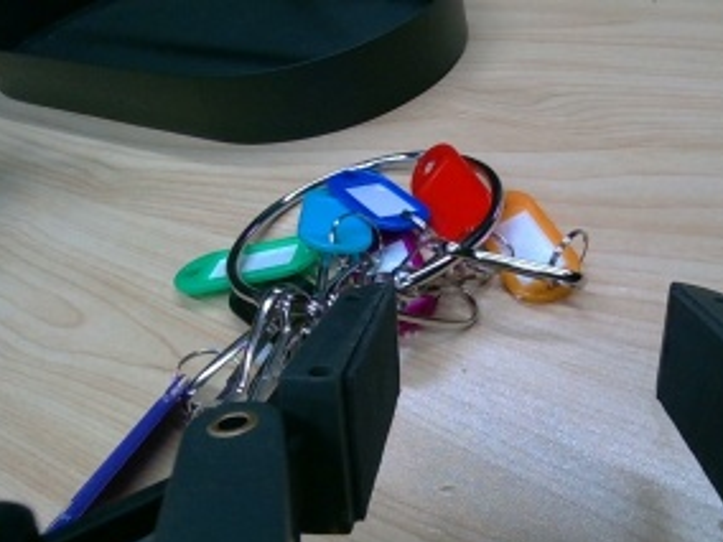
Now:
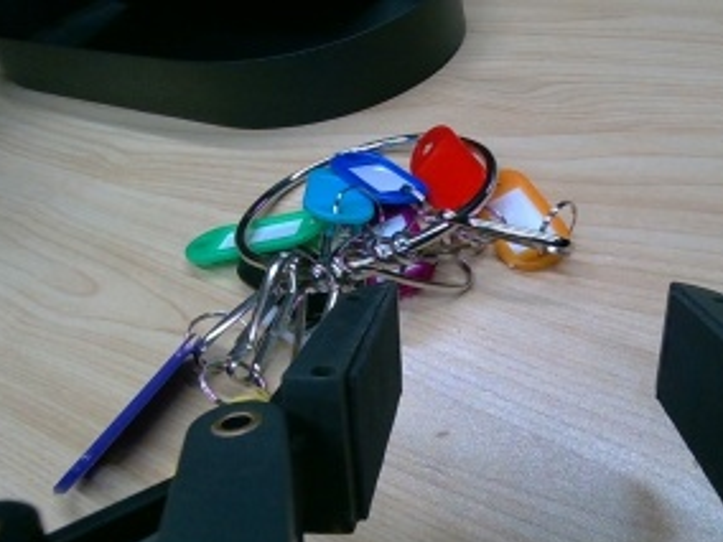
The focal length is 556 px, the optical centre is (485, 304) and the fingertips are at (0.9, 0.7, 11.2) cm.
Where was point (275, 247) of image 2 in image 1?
[269, 276]
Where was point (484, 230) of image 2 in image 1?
[491, 263]
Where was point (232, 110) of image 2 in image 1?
[227, 124]
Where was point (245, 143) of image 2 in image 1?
[239, 160]
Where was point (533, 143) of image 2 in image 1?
[540, 161]
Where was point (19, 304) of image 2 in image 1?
[0, 336]
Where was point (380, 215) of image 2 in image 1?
[379, 242]
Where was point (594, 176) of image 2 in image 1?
[605, 198]
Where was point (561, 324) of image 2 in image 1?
[572, 363]
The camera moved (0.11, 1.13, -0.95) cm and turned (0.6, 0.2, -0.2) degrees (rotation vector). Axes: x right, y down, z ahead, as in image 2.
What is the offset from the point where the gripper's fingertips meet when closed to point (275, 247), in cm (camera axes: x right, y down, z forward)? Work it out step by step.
Same point in image 1: (269, 276)
Lens distortion: small
Corrected for the turn = (269, 276) rotated by (-0.6, -0.2, 0.2) degrees = (267, 281)
Disparity in y = 281 - 247 = 34 px
Pixels from centre = 281 - 304 = -23 px
Depth = (focal length * move down - pixels from centre * move ahead) / disparity = (556 * 1.13 - (-23) * (-0.95)) / 34 = (628.28 - 21.85) / 34 = 606.43 / 34 = 17.8 cm
Right of the camera = (x - centre x) * depth / focal length = (275 - 485) * 17.8 / 556 = -6.7 cm
Down from the camera = (y - centre y) * depth / focal length = (247 - 304) * 17.8 / 556 = -1.8 cm
Offset = (right, down, depth) - fingertips = (-6.7, -1.8, 17.8) - (0.9, 0.7, 11.2) = (-7.6, -2.5, 6.6) cm
Between the fingers? no
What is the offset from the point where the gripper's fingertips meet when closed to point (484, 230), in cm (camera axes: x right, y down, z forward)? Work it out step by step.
Same point in image 1: (491, 263)
Lens distortion: small
Corrected for the turn = (491, 263) rotated by (-0.6, -0.2, 0.2) degrees = (489, 269)
Disparity in y = 269 - 230 = 39 px
Pixels from centre = 269 - 304 = -35 px
Depth = (focal length * move down - pixels from centre * move ahead) / disparity = (556 * 1.13 - (-35) * (-0.95)) / 39 = (628.28 - 33.25) / 39 = 595.03 / 39 = 15.3 cm
Right of the camera = (x - centre x) * depth / focal length = (484 - 485) * 15.3 / 556 = 0.0 cm
Down from the camera = (y - centre y) * depth / focal length = (230 - 304) * 15.3 / 556 = -2.0 cm
Offset = (right, down, depth) - fingertips = (0.0, -2.0, 15.3) - (0.9, 0.7, 11.2) = (-0.9, -2.7, 4.1) cm
Between the fingers? no
